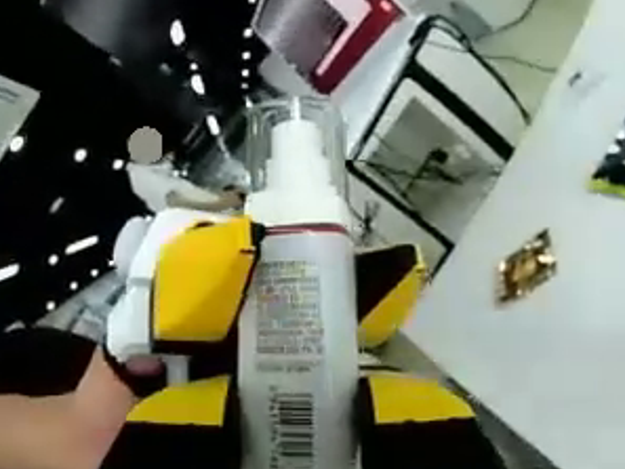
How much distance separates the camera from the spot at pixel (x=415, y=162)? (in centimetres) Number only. 228.3
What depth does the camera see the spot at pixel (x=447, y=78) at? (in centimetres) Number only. 195.6
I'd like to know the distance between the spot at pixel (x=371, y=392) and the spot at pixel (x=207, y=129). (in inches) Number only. 196.5
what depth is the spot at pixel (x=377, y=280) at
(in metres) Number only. 0.120
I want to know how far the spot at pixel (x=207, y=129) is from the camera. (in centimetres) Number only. 479.4
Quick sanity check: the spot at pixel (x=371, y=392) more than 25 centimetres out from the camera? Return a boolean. False
